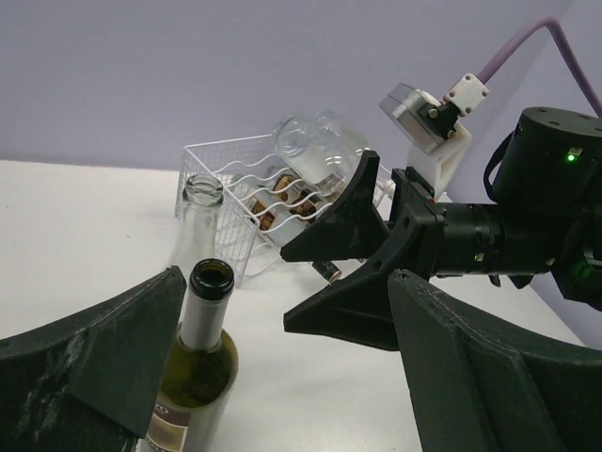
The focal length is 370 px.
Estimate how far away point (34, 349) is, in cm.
7.1
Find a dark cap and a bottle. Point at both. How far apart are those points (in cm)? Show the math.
Dark cap: pixel (212, 277), depth ~ 24.2 cm
Bottle: pixel (201, 369), depth ~ 27.9 cm
Offset in the image plane ~ 7.7 cm
Depth offset = 27.9 - 24.2 = 3.7 cm
Straight-line distance = sqrt(offset in the image plane**2 + depth offset**2) = sqrt(7.7**2 + 3.7**2) = 8.5 cm
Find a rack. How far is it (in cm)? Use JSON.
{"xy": [239, 160], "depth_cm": 77.3}
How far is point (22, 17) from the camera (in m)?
0.542
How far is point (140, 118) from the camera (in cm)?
69.7
